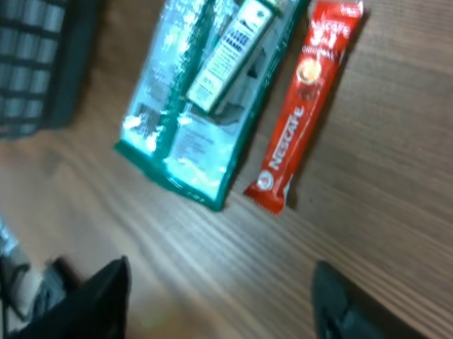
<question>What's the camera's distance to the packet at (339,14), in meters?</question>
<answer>That's 0.222 meters.</answer>
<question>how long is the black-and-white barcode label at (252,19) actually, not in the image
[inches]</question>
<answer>Looks like 3.3 inches.</answer>
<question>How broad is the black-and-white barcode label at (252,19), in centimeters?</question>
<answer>Maybe 2.3 centimeters.</answer>
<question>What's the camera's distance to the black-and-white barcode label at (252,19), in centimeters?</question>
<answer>Roughly 22.5 centimeters.</answer>
